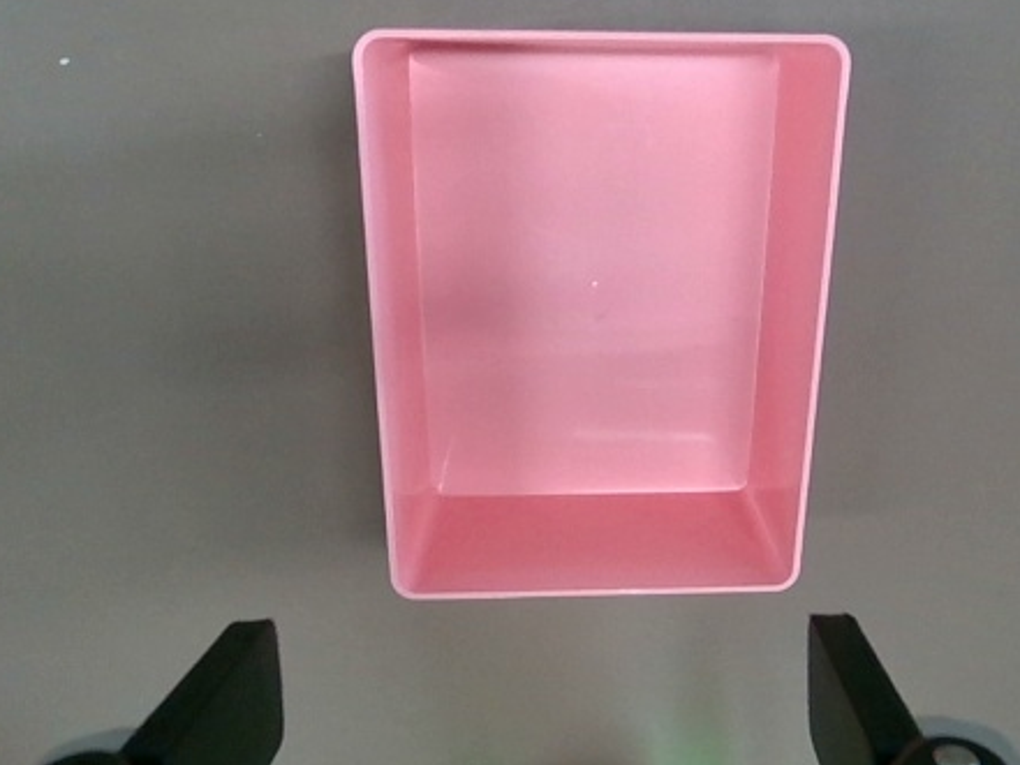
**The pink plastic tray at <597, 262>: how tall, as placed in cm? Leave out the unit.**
8.6

